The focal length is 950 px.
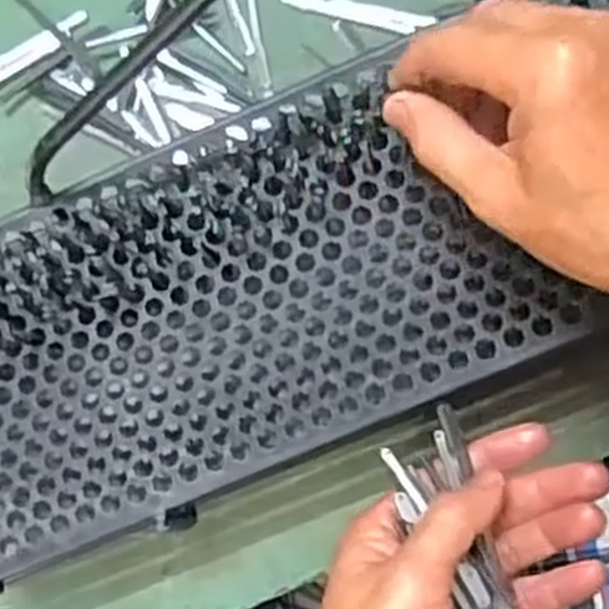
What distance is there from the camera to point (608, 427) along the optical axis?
43.7 cm

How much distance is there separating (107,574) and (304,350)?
15.4 cm

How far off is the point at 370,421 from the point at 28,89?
25.4cm

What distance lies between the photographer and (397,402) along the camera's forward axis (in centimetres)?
37.7

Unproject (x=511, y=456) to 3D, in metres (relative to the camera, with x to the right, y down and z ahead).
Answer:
(0.079, 0.059, 0.363)

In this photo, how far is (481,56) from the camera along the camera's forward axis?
31.5 centimetres

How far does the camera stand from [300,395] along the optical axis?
0.385 m

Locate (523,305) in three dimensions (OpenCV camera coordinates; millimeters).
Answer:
(86, 2, 383)

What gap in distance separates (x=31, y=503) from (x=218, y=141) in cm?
17.2

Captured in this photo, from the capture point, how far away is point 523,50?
1.004 feet

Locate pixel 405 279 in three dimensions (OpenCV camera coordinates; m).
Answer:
(0.040, -0.009, 0.390)

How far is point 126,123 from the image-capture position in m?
0.476

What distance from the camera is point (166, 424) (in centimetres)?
38.8

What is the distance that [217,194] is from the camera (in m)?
0.399

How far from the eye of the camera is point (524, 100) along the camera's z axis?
30.3 centimetres
